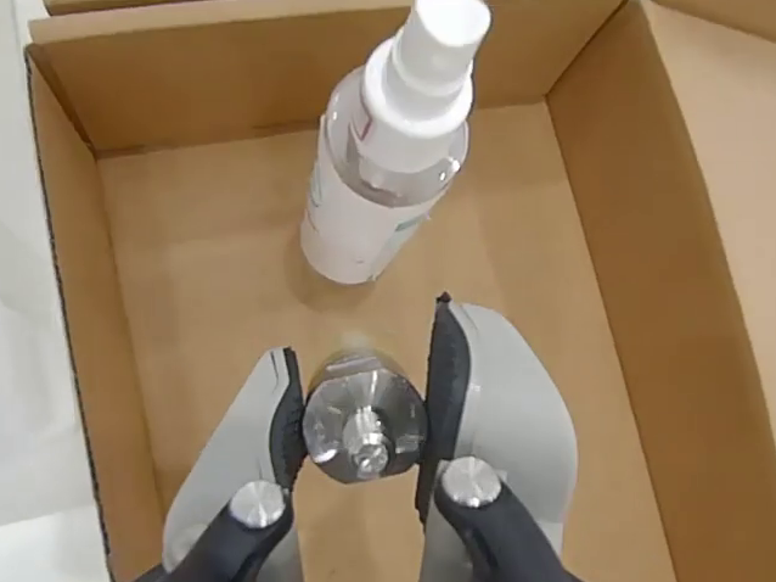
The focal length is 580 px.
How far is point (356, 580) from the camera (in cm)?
22.6
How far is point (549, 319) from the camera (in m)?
0.258
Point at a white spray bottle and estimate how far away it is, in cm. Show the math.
Location: (389, 151)
Edge pixels: (320, 122), (468, 150)
Size in pixels = √((468 − 320)² + (150 − 122)²) = 151 px
Real size ≈ 4.0 cm
Distance from the camera = focal length × real size ÷ size in pixels = 580 × 4.0 ÷ 151 = 15.4 cm
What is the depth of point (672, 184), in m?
0.217
